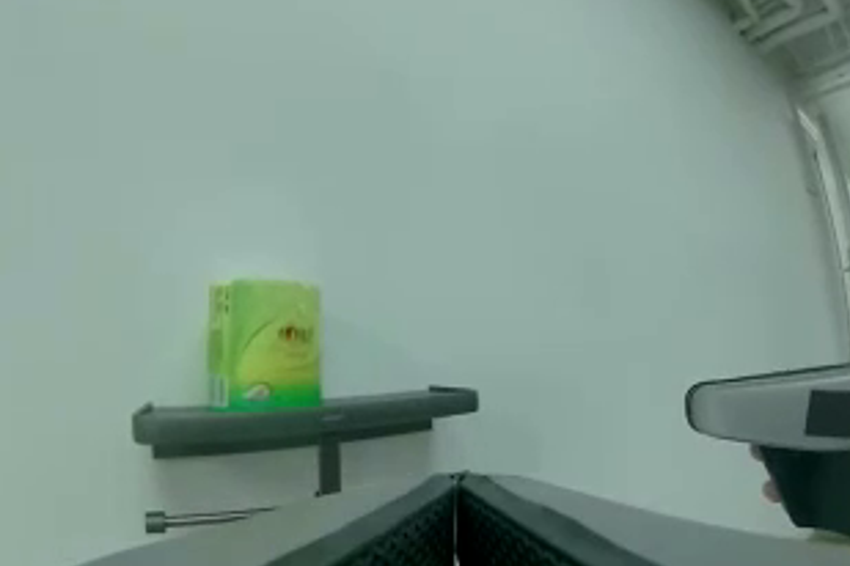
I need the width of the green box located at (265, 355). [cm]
Looks like 8.3 centimeters.
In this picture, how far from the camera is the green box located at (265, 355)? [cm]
It's roughly 28.8 centimeters from the lens.
